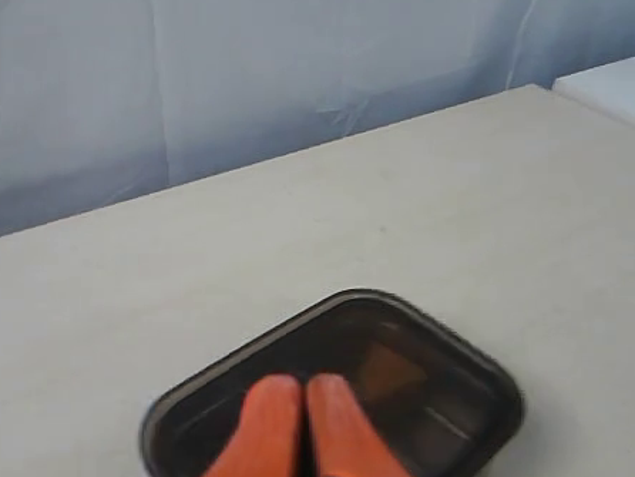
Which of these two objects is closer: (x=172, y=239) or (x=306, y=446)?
(x=306, y=446)

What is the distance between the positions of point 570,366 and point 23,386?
421 millimetres

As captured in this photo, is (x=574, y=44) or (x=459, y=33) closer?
(x=459, y=33)

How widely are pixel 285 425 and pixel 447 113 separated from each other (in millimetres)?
886

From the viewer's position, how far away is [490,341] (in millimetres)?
587

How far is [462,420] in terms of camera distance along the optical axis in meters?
0.462

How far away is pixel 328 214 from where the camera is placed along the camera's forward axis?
72.3 centimetres

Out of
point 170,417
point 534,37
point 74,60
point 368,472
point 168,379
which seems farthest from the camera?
point 534,37

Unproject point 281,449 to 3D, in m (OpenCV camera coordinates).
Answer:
(-0.005, 0.027, 0.090)

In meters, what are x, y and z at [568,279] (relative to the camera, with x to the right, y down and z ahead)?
(0.233, 0.039, 0.663)

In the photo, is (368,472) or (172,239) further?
(172,239)

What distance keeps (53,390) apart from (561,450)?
36.7cm

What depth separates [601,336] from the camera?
1.971 feet

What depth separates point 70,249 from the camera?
644 mm

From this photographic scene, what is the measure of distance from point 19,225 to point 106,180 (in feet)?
0.324

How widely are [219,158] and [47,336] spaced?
1.073 ft

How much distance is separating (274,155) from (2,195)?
31.7cm

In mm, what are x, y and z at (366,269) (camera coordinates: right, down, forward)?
(46, 29, 654)

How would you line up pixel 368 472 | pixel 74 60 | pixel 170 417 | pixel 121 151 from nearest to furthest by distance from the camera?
pixel 368 472
pixel 170 417
pixel 74 60
pixel 121 151

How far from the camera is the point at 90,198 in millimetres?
745

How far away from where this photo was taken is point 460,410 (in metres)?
0.468

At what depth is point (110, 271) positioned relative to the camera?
24.59 inches

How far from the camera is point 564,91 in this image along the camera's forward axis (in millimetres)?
1022
